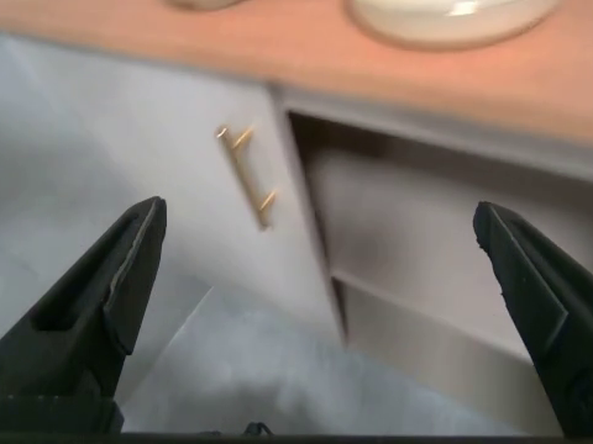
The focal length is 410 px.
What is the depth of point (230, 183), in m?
0.476
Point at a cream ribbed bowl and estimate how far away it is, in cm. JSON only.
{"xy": [431, 24], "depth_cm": 21.8}
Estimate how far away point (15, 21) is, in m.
0.407
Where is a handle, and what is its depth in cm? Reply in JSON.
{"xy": [234, 146], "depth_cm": 37.3}
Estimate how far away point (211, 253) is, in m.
0.768
